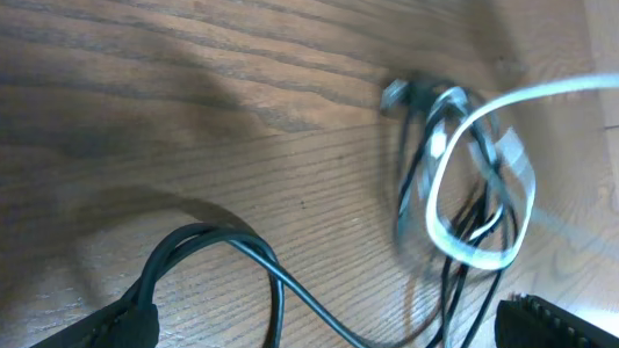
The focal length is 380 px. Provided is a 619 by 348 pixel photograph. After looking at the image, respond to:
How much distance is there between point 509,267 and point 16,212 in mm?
367

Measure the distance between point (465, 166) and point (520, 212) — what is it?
0.124 m

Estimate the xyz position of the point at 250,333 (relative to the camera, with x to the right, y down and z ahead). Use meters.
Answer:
(-0.025, 0.068, 0.161)

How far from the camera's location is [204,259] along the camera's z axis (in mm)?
152

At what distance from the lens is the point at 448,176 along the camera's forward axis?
0.945 feet

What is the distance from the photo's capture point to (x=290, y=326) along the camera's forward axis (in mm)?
174

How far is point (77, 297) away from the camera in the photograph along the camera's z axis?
0.122 meters

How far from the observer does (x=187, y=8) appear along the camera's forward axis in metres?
0.162

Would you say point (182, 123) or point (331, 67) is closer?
point (182, 123)

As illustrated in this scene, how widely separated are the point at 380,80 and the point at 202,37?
4.82 inches

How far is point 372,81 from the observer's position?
0.240m

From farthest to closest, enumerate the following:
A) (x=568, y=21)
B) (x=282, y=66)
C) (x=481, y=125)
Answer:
(x=568, y=21)
(x=481, y=125)
(x=282, y=66)

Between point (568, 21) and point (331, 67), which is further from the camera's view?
point (568, 21)

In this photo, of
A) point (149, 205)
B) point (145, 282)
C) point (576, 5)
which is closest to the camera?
point (145, 282)

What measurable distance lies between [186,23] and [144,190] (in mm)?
72

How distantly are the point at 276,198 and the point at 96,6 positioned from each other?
0.102 m

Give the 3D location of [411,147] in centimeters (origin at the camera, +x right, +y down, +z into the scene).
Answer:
(7.1, -1.8, 26.0)

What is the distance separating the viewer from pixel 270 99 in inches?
7.25

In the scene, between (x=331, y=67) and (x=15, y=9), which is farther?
(x=331, y=67)

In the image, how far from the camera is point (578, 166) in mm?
562

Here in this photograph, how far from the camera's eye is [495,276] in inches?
12.66

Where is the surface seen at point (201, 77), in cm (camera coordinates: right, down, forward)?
(-4.5, -4.1, 16.2)

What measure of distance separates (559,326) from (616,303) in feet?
2.510
